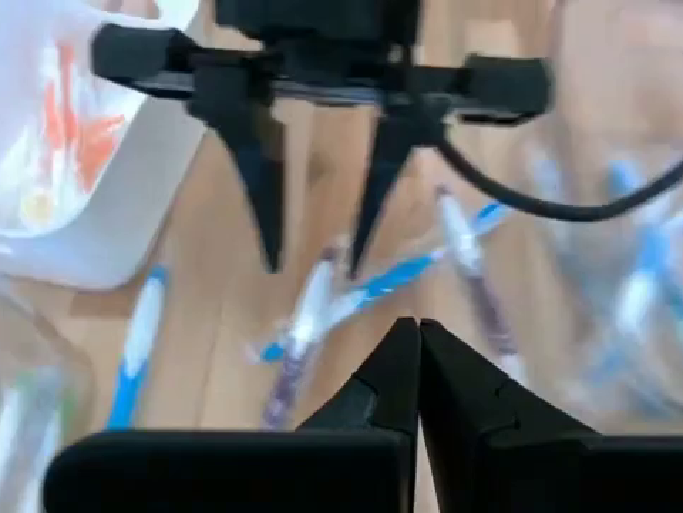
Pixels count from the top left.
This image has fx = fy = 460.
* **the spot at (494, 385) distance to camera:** 7.0 cm
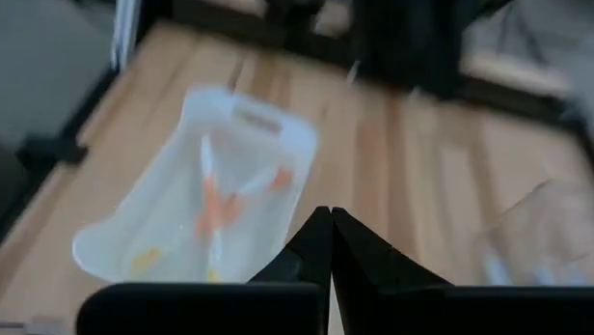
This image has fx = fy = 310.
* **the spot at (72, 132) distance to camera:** 34.5 cm
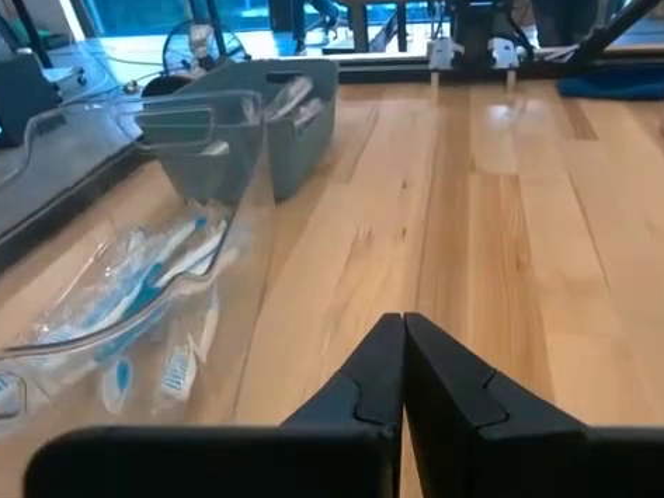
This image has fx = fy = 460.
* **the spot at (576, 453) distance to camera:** 3.5 cm
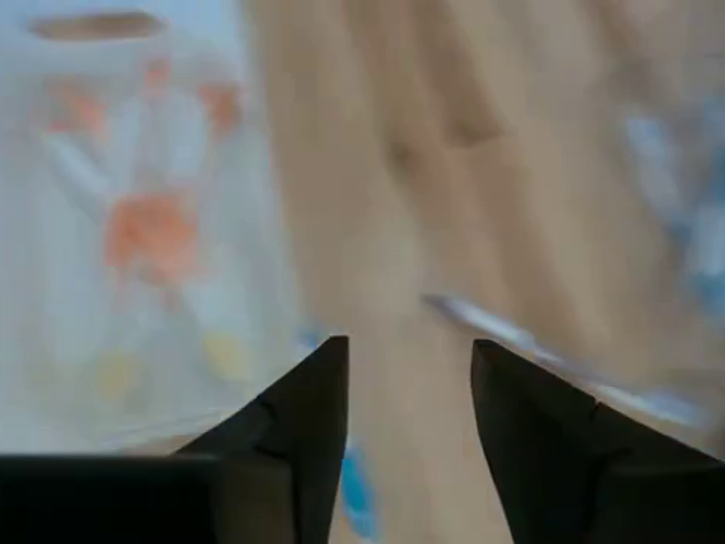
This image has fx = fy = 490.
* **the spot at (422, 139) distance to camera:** 31.0 cm
